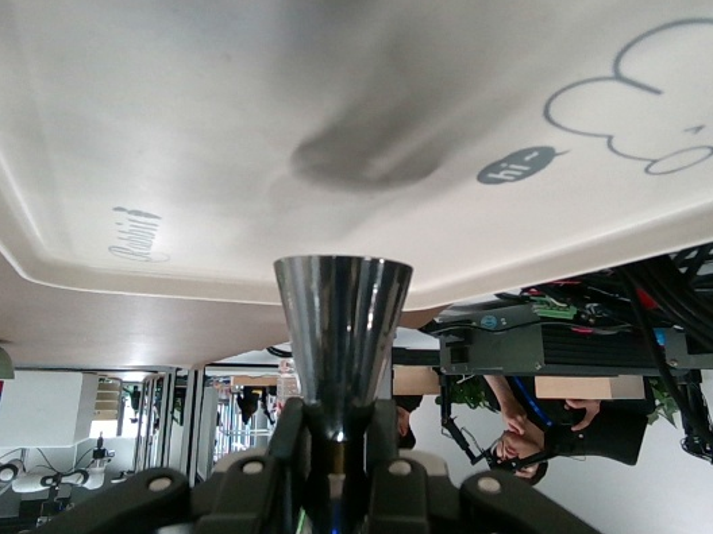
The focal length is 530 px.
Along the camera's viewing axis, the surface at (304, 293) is 5.4 in out.
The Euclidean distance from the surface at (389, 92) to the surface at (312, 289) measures 2.1 in.
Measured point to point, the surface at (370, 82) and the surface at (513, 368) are 14.8 in apart.
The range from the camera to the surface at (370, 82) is 4.3 in.
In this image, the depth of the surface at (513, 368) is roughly 17.3 in.
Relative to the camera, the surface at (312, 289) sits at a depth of 5.4 in.
